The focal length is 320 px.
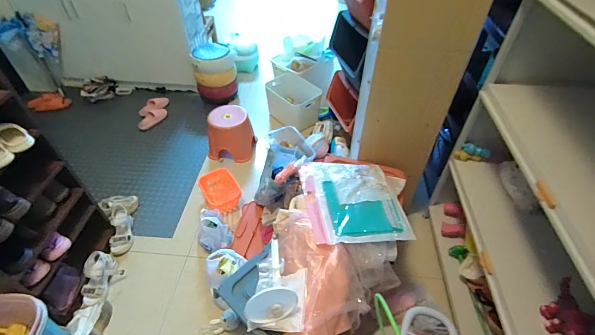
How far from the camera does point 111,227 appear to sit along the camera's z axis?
158.3cm

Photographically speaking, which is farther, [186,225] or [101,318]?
[186,225]

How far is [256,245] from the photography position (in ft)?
5.213

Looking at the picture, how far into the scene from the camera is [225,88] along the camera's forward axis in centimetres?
253.1

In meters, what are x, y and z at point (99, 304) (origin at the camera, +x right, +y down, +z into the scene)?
(-0.819, 0.568, 1.325)

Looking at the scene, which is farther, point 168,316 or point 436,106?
point 168,316

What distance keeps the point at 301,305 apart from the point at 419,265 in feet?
3.110

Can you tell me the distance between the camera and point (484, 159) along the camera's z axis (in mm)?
1334

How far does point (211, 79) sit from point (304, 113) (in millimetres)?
764

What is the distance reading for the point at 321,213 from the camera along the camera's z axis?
110.6cm

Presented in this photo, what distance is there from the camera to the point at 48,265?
47.51 inches

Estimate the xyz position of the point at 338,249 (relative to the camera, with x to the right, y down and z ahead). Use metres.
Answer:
(0.129, 0.259, 1.017)

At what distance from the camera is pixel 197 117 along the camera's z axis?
2471 mm

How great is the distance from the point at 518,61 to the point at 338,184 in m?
0.714

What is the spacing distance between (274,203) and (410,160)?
2.202 ft

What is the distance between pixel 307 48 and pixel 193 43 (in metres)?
0.877

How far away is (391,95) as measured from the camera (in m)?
1.216

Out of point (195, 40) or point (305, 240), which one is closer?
point (305, 240)

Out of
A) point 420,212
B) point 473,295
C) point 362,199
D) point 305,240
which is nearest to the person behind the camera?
point 305,240

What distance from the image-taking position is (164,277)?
1490 mm

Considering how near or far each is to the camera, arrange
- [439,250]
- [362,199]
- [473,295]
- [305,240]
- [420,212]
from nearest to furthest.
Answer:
[305,240] < [362,199] < [473,295] < [439,250] < [420,212]

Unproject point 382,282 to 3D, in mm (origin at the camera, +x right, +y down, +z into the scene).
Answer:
(276, 375, 1040)

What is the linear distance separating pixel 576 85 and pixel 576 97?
3.7cm
